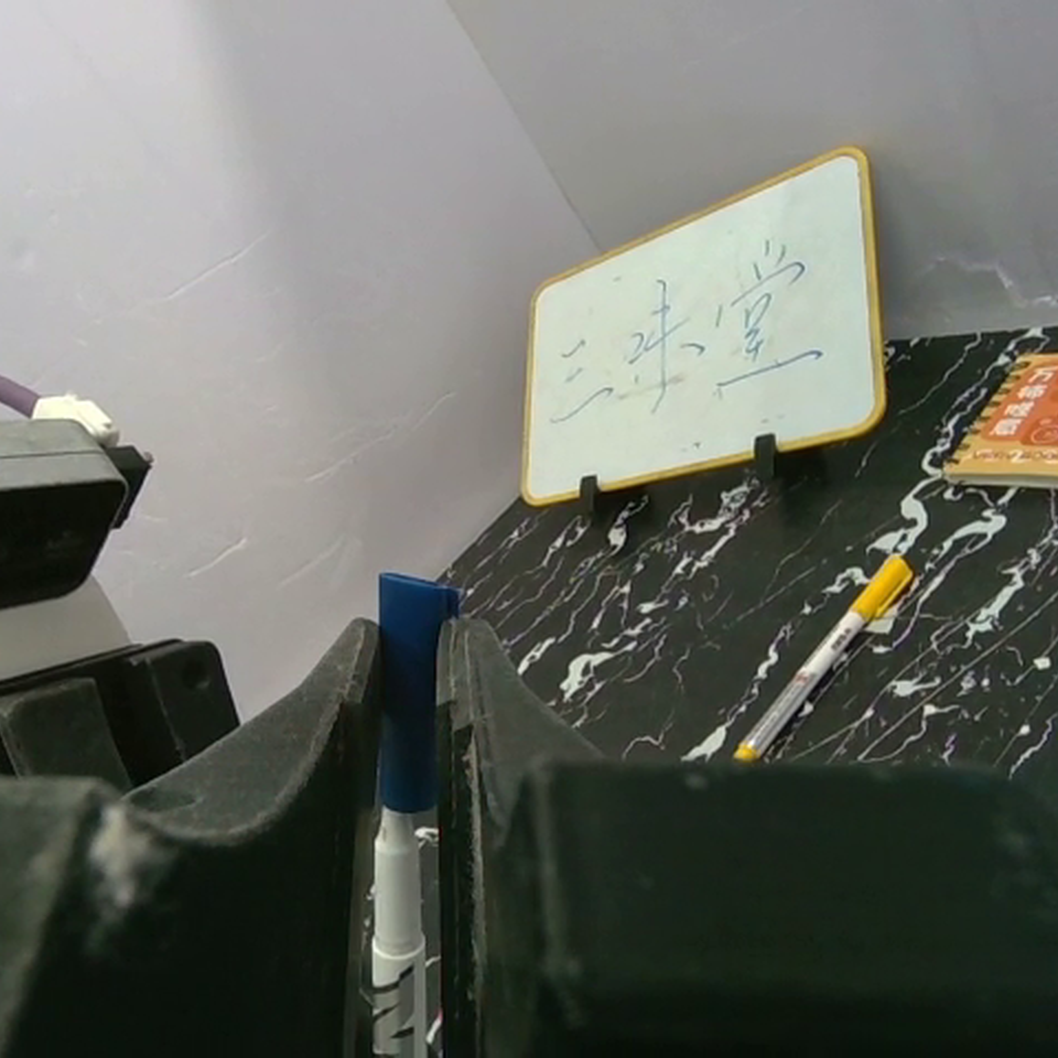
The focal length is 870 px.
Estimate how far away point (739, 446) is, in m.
0.590
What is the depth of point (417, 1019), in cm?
16.3
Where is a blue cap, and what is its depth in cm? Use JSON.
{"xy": [413, 607], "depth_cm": 14.3}
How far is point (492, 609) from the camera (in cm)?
69.1
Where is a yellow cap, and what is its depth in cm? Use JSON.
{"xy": [893, 578], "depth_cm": 44.8}
